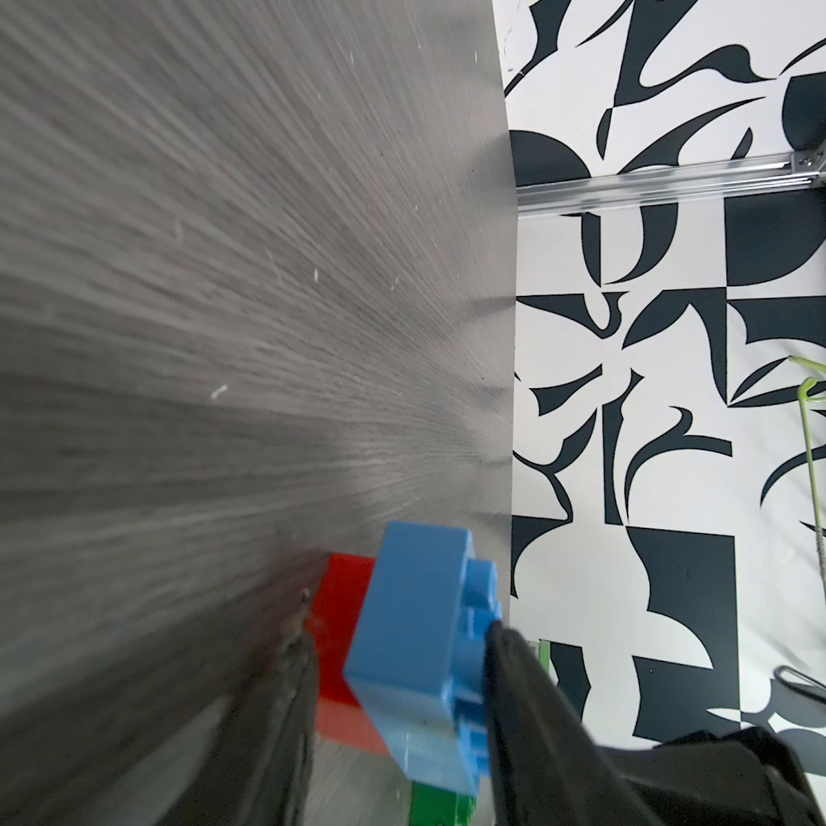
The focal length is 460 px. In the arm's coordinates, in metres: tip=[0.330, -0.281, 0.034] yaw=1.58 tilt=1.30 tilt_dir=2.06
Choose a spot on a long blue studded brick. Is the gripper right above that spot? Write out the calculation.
Long blue studded brick: at (413, 672)
Spot straight below the gripper: (342, 649)
Gap right in the image: about -0.014 m (measured in the arm's xy plane; from this camera angle, the point appears right of the landing spot)
Gap up in the image: about 0.006 m (measured in the arm's xy plane; from this camera angle, the point appears below the landing spot)
Image right, in the arm's axes = (cos(yaw), sin(yaw)) = (cos(1.58), sin(1.58)) = (-0.009, 1.000)
Image up, in the arm's axes = (-sin(yaw), cos(yaw)) = (-1.000, -0.009)
Move = gap right * image right + gap up * image up = -0.014 * (-0.009, 1.000) + 0.006 * (-1.000, -0.009) = (-0.006, -0.014) m
Target = tip + move = (0.330, -0.281) + (-0.006, -0.014) = (0.324, -0.295) m
Distance to move = sqrt((-0.006)^2 + (-0.014)^2) = 0.015 m
Lined up (within 0.02 m)? 0.015 < 0.02, so yes
